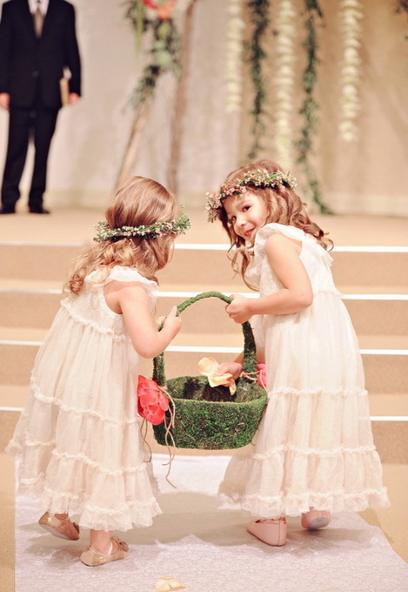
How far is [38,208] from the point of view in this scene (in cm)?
1326

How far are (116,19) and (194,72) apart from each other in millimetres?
839

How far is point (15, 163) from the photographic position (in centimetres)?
1289

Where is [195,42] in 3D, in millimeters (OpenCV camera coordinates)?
(-78, -2263, 14586)

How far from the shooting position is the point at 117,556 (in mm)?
5430

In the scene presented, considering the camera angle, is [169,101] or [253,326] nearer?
[253,326]

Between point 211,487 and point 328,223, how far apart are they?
6035 mm

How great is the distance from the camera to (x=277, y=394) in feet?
18.4

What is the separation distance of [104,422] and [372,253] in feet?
15.2

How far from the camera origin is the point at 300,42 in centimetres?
1452

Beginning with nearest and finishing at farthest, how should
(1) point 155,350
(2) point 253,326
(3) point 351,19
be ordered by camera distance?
(1) point 155,350, (2) point 253,326, (3) point 351,19

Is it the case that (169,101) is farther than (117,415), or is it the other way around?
(169,101)

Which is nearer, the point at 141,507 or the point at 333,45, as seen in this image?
the point at 141,507

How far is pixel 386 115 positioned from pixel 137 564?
983cm

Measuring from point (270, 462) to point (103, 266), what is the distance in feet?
2.88

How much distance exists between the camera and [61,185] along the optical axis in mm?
15039

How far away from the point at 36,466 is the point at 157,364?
52 centimetres

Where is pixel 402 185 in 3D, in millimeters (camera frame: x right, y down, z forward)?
(1799, -1006, 14828)

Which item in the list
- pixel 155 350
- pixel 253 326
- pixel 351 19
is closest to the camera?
pixel 155 350

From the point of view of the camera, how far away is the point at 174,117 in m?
14.2

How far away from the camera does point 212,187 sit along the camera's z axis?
49.1 ft

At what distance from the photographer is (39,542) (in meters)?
5.72

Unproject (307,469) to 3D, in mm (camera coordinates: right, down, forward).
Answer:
(355, 595, 5605)
